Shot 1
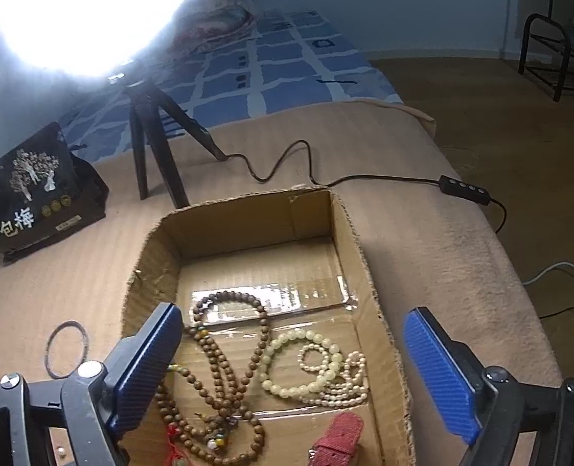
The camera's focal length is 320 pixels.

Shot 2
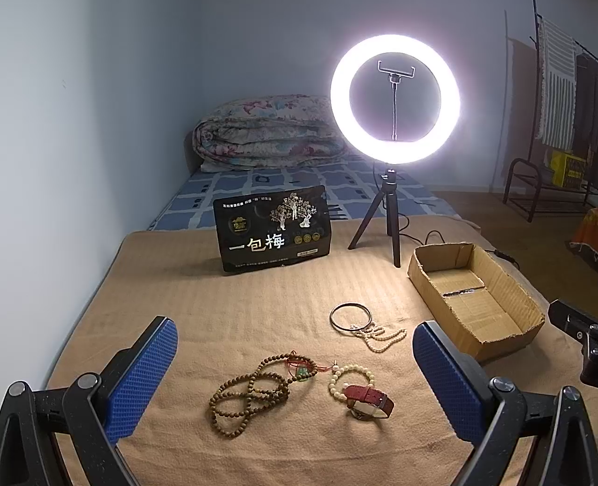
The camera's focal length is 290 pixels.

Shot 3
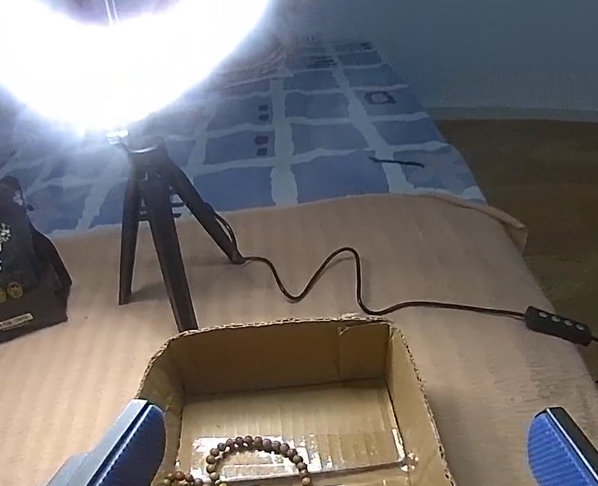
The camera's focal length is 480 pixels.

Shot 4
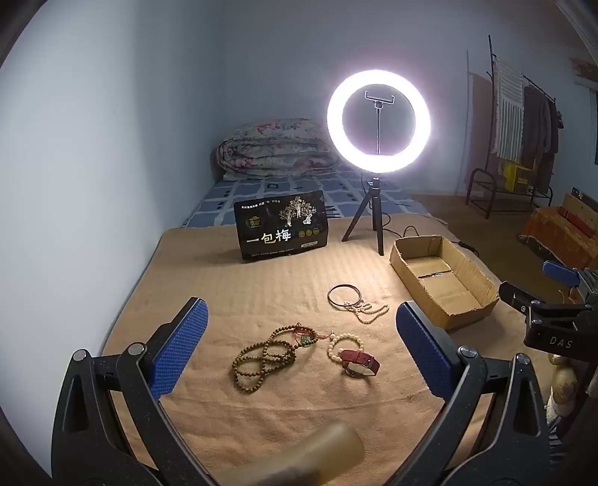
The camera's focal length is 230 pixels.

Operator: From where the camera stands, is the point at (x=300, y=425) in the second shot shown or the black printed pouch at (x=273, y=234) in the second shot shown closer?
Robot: the point at (x=300, y=425) in the second shot shown
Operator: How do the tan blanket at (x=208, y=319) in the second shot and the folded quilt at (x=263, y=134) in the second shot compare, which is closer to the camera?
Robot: the tan blanket
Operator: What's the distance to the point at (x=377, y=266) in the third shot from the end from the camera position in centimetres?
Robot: 61 centimeters
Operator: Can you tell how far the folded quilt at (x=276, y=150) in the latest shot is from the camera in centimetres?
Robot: 123 centimeters
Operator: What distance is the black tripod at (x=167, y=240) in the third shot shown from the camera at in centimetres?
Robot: 38 centimeters
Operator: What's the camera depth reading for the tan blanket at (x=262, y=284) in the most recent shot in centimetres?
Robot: 51 centimeters
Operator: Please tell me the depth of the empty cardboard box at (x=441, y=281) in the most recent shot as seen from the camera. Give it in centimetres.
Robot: 48 centimeters
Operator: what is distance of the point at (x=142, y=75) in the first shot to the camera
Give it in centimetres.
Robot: 27 centimeters
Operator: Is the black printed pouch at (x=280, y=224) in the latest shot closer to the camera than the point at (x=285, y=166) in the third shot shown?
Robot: yes
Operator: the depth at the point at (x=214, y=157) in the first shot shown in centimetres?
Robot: 44 centimeters
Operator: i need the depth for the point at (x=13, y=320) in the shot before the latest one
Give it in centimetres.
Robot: 42 centimeters
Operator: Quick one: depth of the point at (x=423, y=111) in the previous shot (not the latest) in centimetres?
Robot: 87 centimeters
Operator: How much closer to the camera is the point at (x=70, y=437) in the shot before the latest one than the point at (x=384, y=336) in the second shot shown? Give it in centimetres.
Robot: 10 centimeters
